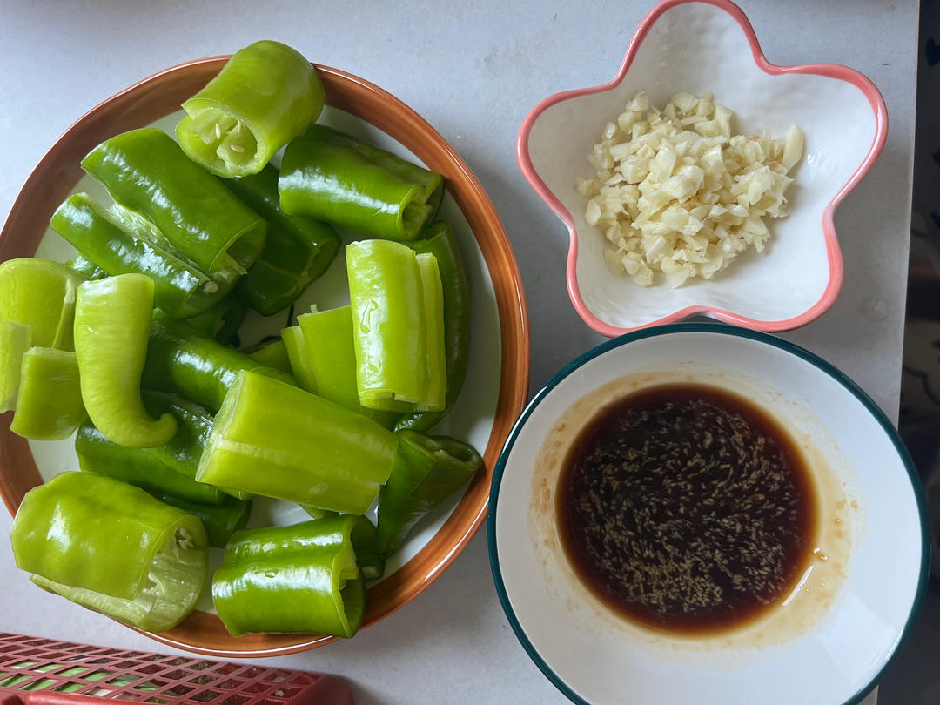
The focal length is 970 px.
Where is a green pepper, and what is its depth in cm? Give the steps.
Position in the image: (451, 319)
Edges: (436, 423), (449, 225)
Apparent span = √((449 - 436)² + (423 - 225)²) = 198 px
Physical span ≈ 5.9 cm
Distance = focal length · physical span / apparent span = 970 · 5.9 / 198 = 28.9 cm
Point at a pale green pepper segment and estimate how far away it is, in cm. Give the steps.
Position in the image: (295, 447)
Edges: (214, 426), (391, 470)
Apparent span = √((391 - 214)² + (470 - 426)²) = 182 px
Physical span ≈ 5.2 cm
Distance = focal length · physical span / apparent span = 970 · 5.2 / 182 = 27.7 cm
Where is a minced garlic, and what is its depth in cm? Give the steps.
Position in the image: (684, 187)
Edges: (585, 213), (801, 157)
Apparent span = √((801 - 585)² + (213 - 157)²) = 223 px
Physical span ≈ 6.5 cm
Distance = focal length · physical span / apparent span = 970 · 6.5 / 223 = 28.3 cm
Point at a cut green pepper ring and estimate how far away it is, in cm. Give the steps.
Position in the image: (112, 549)
Edges: (18, 509), (200, 587)
Apparent span = √((200 - 18)² + (587 - 509)²) = 198 px
Physical span ≈ 5.9 cm
Distance = focal length · physical span / apparent span = 970 · 5.9 / 198 = 28.9 cm
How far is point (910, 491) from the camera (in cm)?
26.3
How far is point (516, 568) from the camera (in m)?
0.282
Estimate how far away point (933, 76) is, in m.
0.348
